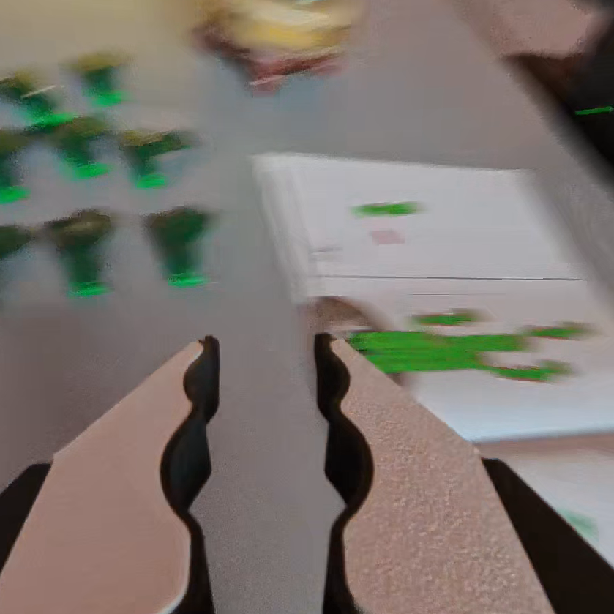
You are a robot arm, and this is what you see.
The estimated depth of the bamboo model @ (289, 11) from the camera is 0.36 m.
The booklet @ (448, 300) sits 0.31 m from the camera.
distance from the booklet @ (448, 300) to the bamboo model @ (289, 11) is roughly 0.19 m
The estimated depth of the spot at (429, 593) from the camera is 0.07 m.
Measured from the camera, the closer of the spot at (366, 151) and the spot at (369, 309) is the spot at (369, 309).
The estimated depth of the spot at (266, 526) from the camera is 0.20 m.
